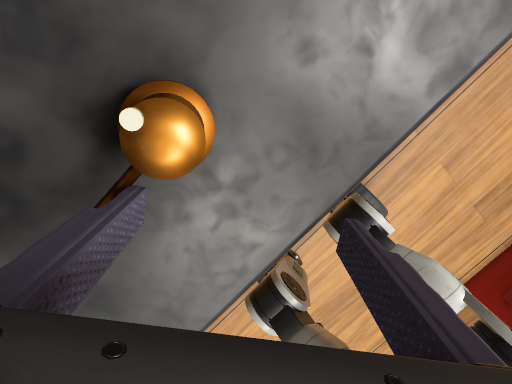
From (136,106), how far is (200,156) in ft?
0.145

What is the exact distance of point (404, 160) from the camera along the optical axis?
3.843 ft

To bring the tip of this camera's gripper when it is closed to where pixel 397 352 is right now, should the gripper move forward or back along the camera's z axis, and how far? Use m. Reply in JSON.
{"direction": "back", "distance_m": 0.081}

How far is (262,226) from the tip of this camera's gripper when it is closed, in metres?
0.071

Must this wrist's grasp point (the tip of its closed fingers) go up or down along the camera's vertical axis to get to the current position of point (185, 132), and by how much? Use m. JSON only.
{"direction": "up", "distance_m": 0.051}

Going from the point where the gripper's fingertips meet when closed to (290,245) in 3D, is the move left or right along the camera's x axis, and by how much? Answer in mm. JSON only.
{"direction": "right", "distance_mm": 37}

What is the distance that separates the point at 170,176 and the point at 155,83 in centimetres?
6.0

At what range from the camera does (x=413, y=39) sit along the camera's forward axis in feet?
0.785

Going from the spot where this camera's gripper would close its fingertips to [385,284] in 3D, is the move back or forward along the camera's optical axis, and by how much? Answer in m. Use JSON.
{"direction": "back", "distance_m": 0.063}

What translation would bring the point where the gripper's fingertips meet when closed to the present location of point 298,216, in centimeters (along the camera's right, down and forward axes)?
(4.3, 0.3, 7.2)

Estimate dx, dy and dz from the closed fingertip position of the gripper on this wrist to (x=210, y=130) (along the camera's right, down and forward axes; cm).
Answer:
(-2.3, -5.9, 1.2)

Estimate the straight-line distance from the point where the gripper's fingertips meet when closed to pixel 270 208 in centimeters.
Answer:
6.7

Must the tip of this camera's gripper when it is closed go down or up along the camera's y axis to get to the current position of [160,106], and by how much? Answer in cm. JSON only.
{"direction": "up", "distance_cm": 6.4}

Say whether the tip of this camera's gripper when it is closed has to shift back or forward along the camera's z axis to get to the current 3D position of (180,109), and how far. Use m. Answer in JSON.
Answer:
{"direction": "back", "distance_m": 0.026}

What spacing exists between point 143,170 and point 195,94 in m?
0.060

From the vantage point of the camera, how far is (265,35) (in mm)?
221

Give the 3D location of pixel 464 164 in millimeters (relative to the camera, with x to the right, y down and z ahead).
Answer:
(775, -102, 1221)

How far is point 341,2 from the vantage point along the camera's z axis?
0.727 ft

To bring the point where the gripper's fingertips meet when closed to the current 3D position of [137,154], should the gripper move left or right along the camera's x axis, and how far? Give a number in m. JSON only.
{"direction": "left", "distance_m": 0.059}

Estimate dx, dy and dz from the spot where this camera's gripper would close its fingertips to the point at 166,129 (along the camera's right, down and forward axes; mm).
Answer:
(-42, -52, -28)
